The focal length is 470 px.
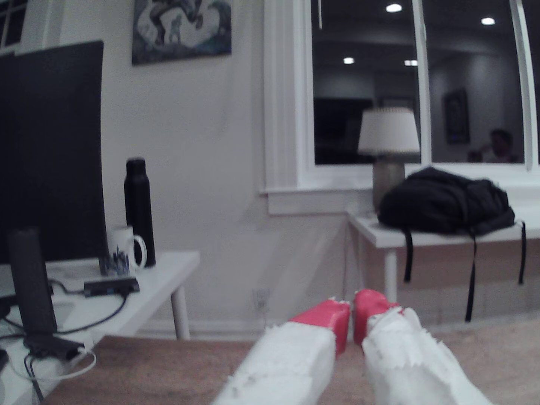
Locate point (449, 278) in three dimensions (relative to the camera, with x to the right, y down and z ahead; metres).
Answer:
(0.851, 0.367, 2.065)

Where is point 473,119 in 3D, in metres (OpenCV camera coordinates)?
(1.005, -0.423, 2.095)

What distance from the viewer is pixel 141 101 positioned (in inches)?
81.34

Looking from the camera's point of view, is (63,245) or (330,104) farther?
(330,104)

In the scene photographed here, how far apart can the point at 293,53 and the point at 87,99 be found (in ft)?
4.739

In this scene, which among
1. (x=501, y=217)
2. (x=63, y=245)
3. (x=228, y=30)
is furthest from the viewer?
(x=228, y=30)

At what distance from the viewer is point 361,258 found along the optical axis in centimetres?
210.3

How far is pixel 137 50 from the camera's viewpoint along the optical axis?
203.7cm

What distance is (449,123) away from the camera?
210.4 cm

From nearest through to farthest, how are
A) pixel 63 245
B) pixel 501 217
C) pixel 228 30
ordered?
pixel 63 245
pixel 501 217
pixel 228 30

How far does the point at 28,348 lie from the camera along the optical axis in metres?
0.536

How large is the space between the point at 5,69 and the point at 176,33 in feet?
4.785

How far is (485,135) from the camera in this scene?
2104mm

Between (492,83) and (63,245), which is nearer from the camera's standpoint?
(63,245)

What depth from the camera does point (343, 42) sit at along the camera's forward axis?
206.2 centimetres

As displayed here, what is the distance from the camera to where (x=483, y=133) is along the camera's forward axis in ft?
6.894

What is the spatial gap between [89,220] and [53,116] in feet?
0.642

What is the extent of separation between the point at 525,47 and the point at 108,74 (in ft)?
7.069

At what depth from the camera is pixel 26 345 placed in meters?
0.533

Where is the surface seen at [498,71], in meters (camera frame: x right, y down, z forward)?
(1.164, -0.691, 2.055)

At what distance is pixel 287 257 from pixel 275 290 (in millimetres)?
169

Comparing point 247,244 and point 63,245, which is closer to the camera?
point 63,245

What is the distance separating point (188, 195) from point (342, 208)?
704 mm
